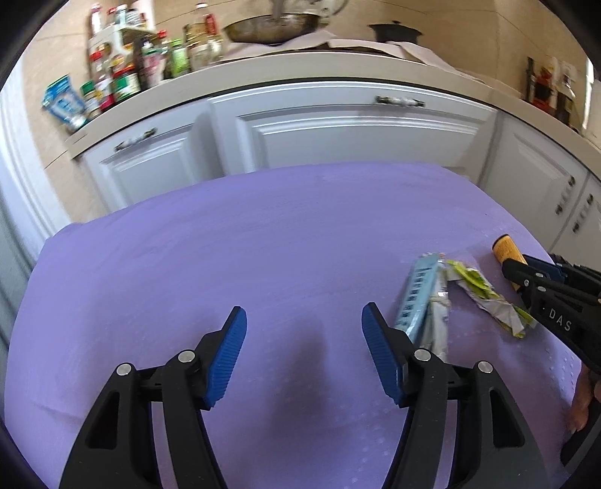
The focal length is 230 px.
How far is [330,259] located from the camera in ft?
0.611

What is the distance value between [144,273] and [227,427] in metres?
0.162

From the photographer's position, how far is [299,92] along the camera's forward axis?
365mm

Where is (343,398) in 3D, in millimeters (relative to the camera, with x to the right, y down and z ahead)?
(23, 84, 113)

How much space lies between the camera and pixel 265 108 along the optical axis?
1.234 feet

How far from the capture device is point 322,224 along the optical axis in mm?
216

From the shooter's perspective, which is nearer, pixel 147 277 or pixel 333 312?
pixel 333 312

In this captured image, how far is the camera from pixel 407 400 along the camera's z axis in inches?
2.39

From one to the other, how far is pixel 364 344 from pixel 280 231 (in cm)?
12.5

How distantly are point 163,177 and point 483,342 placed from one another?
637 mm

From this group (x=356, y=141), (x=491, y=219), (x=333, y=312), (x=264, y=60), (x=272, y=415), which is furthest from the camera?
(x=356, y=141)

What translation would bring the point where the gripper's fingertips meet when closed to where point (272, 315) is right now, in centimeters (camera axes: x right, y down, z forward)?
(-2.1, 0.8, 2.4)

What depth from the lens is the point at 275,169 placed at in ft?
0.953

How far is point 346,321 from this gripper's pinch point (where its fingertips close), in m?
0.035

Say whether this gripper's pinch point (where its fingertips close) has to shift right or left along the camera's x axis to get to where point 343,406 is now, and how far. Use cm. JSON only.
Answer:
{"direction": "right", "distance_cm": 2.3}

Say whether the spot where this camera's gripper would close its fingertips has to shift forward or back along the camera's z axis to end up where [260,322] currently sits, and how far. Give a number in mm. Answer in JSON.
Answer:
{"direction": "forward", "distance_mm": 20}

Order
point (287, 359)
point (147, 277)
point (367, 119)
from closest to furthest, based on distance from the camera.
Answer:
point (287, 359) < point (147, 277) < point (367, 119)

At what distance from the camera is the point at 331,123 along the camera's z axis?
0.424 meters

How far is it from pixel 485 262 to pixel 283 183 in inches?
9.36

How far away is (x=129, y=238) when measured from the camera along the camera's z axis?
223 millimetres

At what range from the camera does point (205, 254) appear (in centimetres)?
19.9

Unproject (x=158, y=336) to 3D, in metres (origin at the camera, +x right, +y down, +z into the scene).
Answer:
(-0.111, 0.064, 0.143)

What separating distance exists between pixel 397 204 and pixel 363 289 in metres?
0.121

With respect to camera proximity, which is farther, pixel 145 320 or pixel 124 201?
pixel 124 201

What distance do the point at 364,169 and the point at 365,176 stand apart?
0.061 feet

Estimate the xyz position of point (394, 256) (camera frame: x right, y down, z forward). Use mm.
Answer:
(77, 3, 183)

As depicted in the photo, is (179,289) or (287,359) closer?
(287,359)
